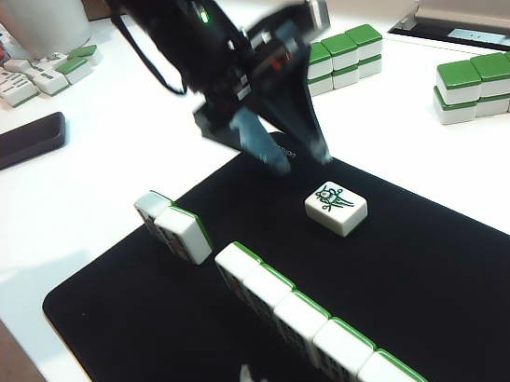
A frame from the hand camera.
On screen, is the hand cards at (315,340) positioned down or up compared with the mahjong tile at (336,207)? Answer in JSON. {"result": "down"}
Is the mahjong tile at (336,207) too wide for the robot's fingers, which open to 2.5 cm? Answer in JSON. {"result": true}
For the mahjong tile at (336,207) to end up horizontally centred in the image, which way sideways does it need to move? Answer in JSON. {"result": "left"}
